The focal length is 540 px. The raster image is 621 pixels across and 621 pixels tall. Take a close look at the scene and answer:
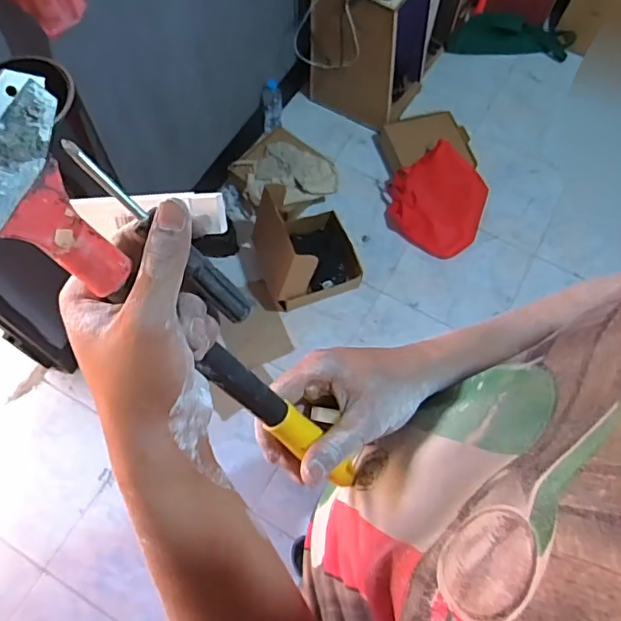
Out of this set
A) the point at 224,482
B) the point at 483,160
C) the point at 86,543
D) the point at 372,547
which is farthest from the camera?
the point at 483,160

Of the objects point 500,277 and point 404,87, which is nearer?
point 500,277

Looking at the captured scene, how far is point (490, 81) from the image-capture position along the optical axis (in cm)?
210.5

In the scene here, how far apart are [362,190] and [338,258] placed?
303 mm

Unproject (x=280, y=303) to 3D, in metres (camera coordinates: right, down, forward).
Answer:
(-0.092, -0.022, 1.637)

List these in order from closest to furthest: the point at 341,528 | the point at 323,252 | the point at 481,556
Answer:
the point at 481,556, the point at 341,528, the point at 323,252

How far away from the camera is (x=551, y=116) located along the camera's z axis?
2057 millimetres

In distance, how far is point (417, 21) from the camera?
176.3cm

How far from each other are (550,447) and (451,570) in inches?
3.14

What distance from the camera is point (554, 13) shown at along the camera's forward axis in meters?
2.113

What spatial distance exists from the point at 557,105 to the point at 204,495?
223.1 cm

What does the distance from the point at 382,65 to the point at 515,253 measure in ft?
2.484

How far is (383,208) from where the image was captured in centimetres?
188.7

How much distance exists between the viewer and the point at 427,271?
1791mm

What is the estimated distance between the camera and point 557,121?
6.728ft

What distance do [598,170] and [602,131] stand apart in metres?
0.208

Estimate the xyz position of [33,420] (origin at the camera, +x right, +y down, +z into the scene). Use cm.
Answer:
(-77.4, 30.6, 150.6)

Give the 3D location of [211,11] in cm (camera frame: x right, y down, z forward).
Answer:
(-27.4, -82.9, 148.8)

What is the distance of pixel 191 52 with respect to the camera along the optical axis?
5.025 feet

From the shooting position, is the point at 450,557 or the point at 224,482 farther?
the point at 224,482

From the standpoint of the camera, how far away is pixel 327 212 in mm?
1776

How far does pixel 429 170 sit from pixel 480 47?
78.5 centimetres
